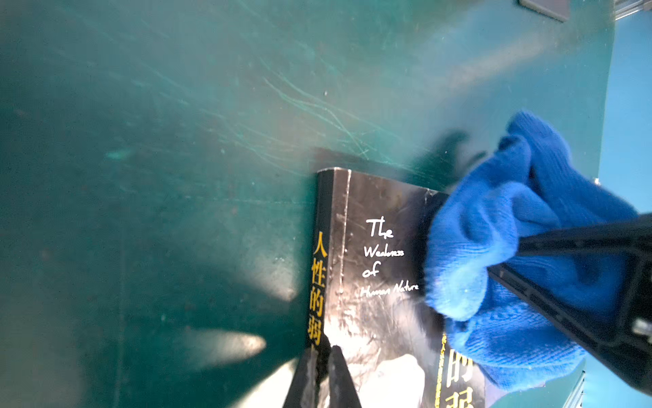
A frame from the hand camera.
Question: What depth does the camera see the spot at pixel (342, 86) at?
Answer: 10.0 cm

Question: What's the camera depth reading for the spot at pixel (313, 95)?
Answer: 9.3 cm

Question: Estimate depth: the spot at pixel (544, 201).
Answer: 12.3 cm

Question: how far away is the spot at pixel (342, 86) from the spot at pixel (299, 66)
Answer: 2.1 cm

